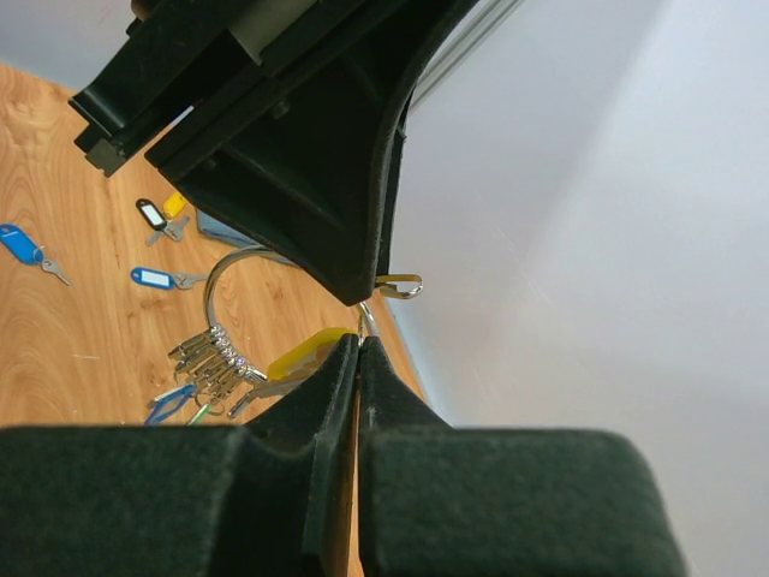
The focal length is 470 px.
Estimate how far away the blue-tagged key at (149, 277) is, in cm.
49.2
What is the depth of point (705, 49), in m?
0.59
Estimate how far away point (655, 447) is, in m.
0.58
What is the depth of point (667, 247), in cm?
59.4
